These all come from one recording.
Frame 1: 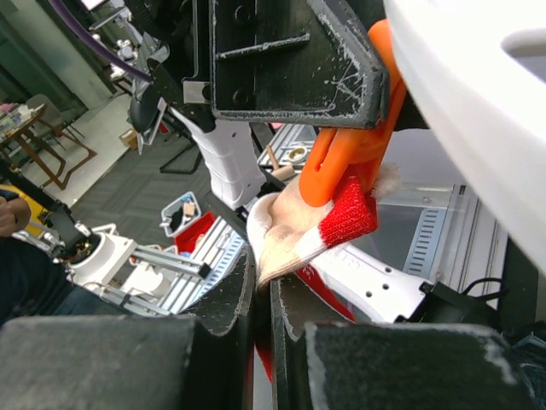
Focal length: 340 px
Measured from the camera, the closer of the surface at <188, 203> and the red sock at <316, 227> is the red sock at <316, 227>.
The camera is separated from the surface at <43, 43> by 409.5 cm.
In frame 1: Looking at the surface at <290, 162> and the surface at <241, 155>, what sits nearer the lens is the surface at <241, 155>.
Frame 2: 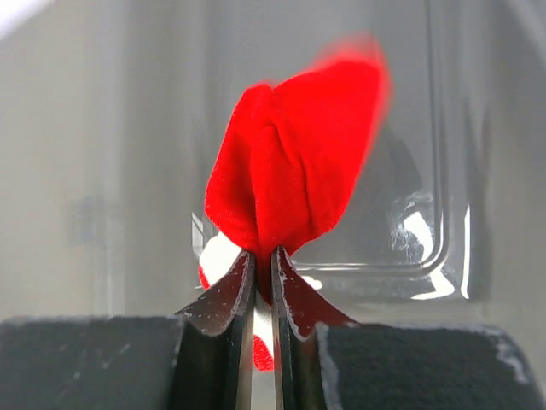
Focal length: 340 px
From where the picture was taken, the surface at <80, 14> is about 39.9 cm away.
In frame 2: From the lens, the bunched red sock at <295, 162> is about 14.8 cm away.
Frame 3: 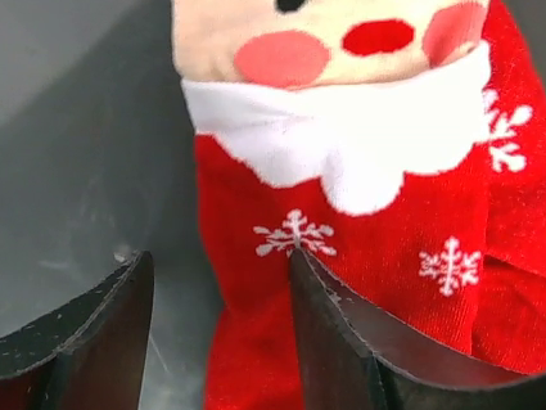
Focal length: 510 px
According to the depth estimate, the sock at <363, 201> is 12.8 cm from the camera.
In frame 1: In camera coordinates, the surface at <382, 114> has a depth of 8.1 cm.
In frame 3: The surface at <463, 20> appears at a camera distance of 12.2 cm.
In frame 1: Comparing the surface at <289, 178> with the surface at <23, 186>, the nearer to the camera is the surface at <289, 178>.
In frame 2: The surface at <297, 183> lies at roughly 14.7 cm from the camera.
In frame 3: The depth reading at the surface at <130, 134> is 14.3 cm.
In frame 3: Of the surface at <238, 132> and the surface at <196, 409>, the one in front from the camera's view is the surface at <238, 132>.
